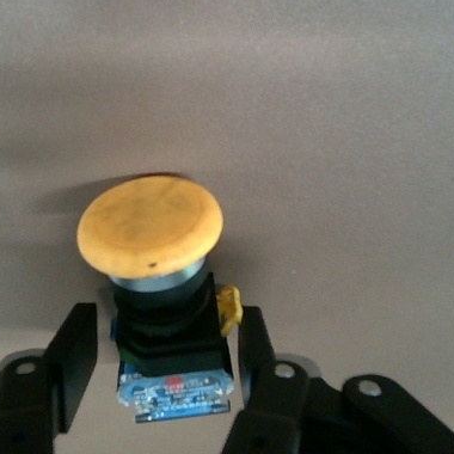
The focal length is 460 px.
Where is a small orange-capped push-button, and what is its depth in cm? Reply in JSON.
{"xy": [152, 226], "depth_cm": 11.9}
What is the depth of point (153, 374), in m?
0.14
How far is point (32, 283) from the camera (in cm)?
15.6
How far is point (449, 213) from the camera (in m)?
0.15
